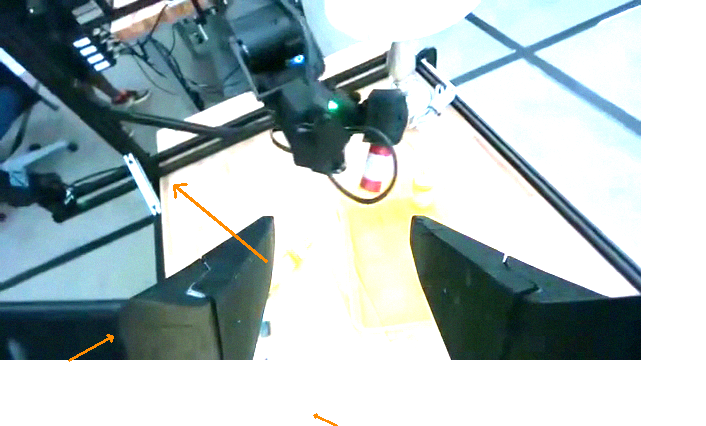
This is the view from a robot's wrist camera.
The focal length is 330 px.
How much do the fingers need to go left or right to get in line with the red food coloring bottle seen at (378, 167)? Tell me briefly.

Something like 7.4 centimetres to the right.

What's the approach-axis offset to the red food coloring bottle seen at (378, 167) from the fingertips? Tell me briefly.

Still 34.7 centimetres.

